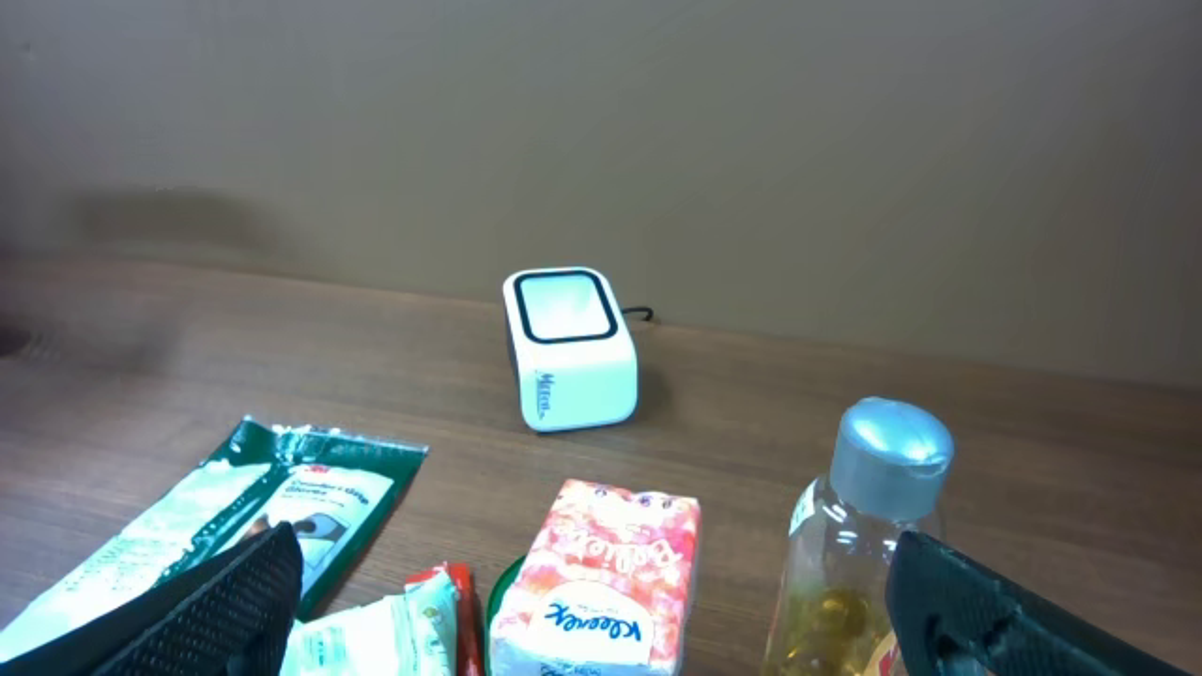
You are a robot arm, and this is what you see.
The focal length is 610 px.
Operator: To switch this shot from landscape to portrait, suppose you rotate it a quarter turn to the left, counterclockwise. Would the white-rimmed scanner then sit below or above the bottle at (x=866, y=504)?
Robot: Below.
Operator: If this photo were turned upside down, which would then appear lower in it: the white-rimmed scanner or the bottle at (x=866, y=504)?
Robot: The white-rimmed scanner.
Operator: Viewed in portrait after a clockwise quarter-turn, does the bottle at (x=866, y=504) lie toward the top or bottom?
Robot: Bottom.
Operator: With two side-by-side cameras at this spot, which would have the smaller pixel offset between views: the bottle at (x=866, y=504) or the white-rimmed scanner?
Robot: The white-rimmed scanner.
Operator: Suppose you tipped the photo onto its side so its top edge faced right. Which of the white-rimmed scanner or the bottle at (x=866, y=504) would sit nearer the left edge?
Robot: The bottle.
